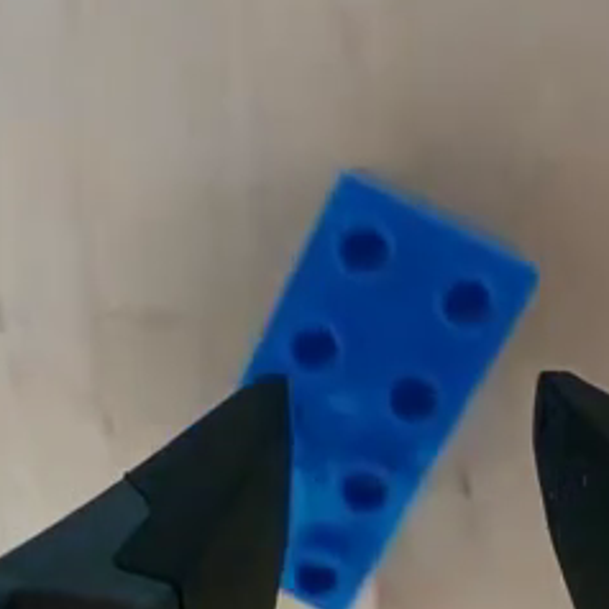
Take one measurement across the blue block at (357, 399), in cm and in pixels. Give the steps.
Physical size: about 2.9 cm
Edges: (259, 348), (443, 444)
Size in the image = sqrt((443 - 259)^2 + (444 - 348)^2) = 208 px
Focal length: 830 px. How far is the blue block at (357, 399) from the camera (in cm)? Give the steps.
Depth = focal length * physical size / size in the image = 830 * 2.9 / 208 = 11.6 cm
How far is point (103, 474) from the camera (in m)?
0.146
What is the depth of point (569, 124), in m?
0.126
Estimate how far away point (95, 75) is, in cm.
13.2
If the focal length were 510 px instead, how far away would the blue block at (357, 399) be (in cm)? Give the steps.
Depth = focal length * physical size / size in the image = 510 * 2.9 / 208 = 7.1 cm
